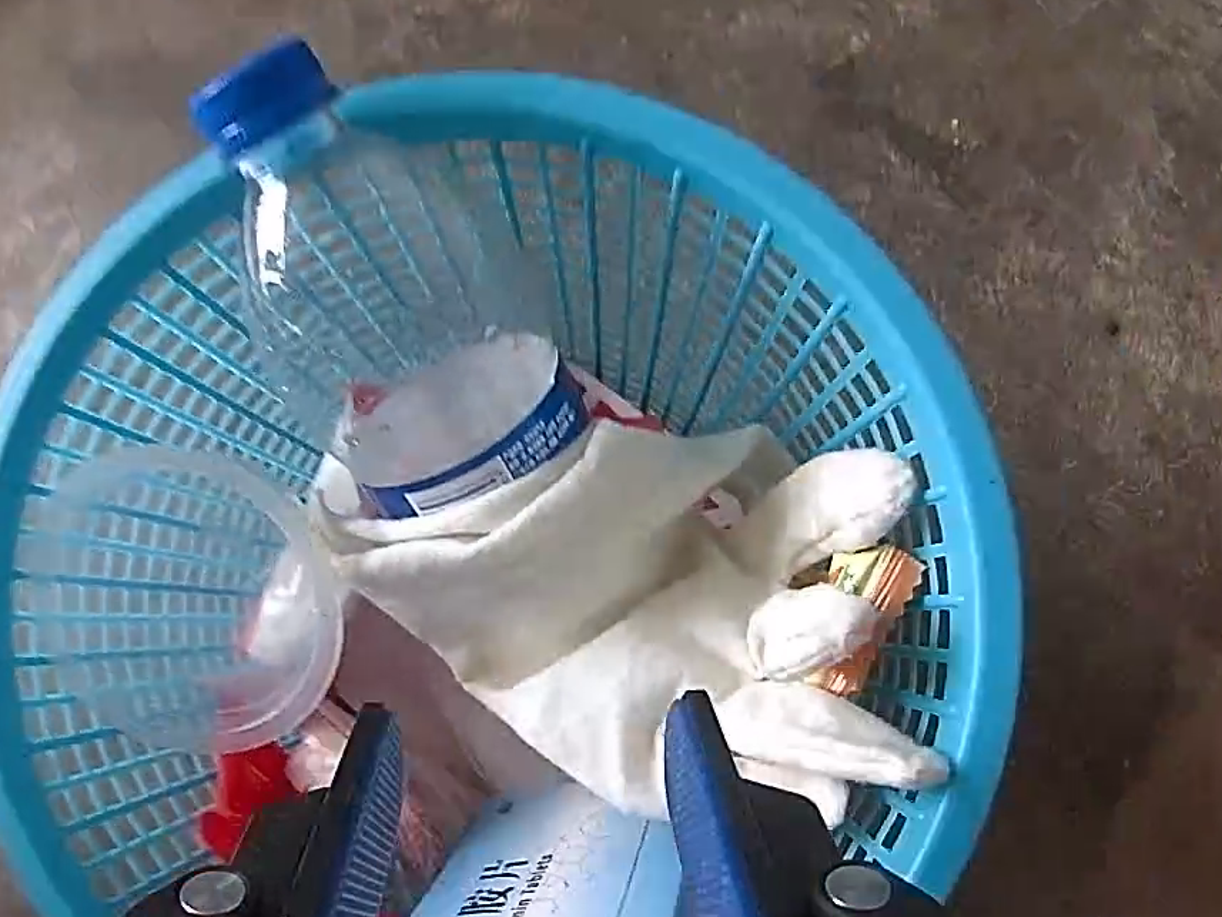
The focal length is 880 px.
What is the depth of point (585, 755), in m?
0.204
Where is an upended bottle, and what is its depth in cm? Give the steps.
Position in the image: (397, 307)
Opposite edges: (254, 331), (501, 210)
Apparent span = √((501 − 254)² + (331 − 210)²) = 275 px
True span ≈ 6.4 cm
Depth = focal length × true span / apparent span = 880 × 6.4 / 275 = 20.5 cm
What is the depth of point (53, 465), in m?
0.212
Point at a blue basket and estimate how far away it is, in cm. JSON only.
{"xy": [715, 288], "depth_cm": 21.8}
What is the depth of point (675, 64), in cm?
41.4
